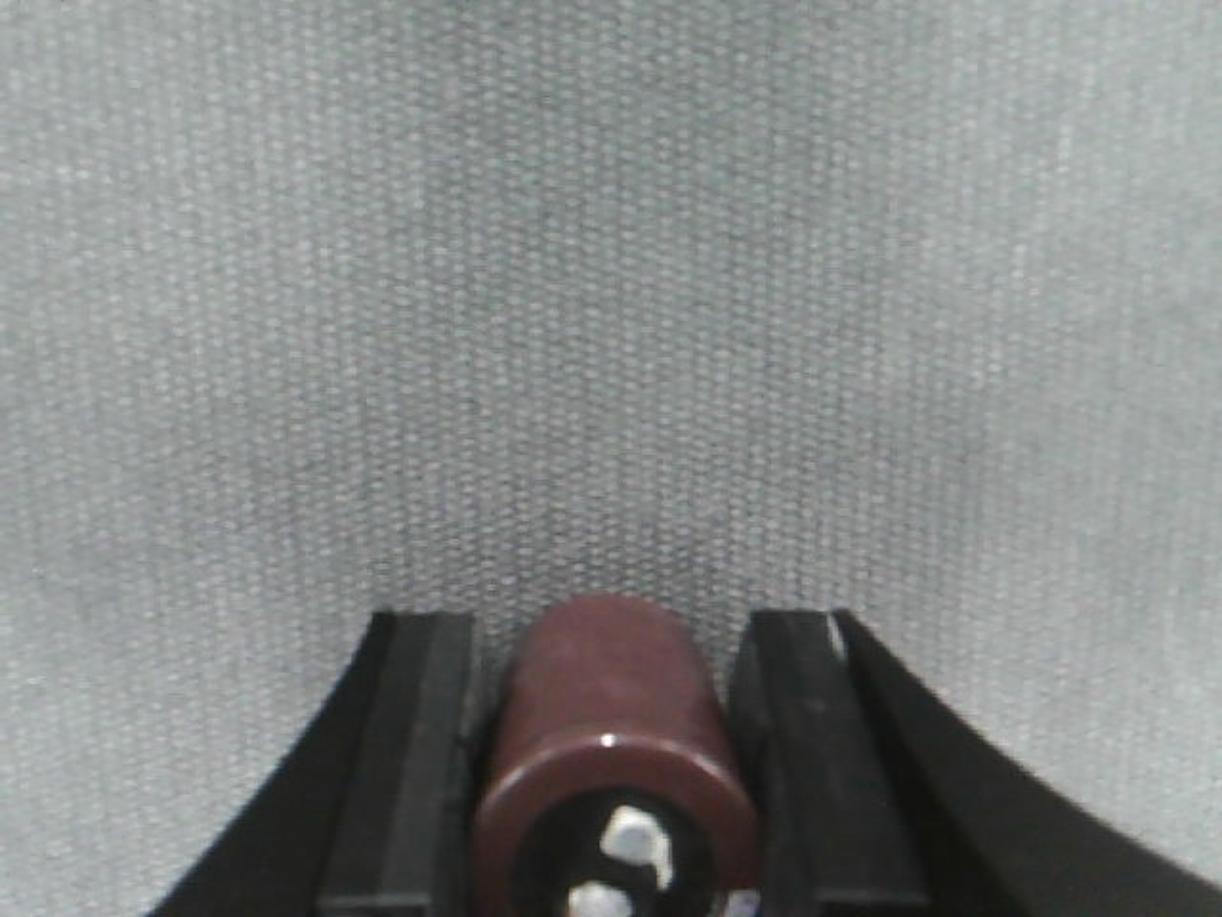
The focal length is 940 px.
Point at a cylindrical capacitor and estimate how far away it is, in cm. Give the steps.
Position in the image: (617, 812)
Opposite edges: (491, 755), (732, 755)
Size in the image = 732 − 491 = 241 px
Physical size ≈ 2.4 cm
Distance from the camera = focal length × physical size ÷ size in the image = 940 × 2.4 ÷ 241 = 9.4 cm
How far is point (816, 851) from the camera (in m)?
0.08
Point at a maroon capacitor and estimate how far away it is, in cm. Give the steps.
Position in the image: (608, 707)
Opposite edges: (489, 764), (726, 735)
Size in the image = √((726 − 489)² + (764 − 735)²) = 239 px
Physical size ≈ 2.4 cm
Distance from the camera = focal length × physical size ÷ size in the image = 940 × 2.4 ÷ 239 = 9.4 cm
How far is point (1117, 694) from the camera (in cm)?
13.8
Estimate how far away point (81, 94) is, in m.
0.12
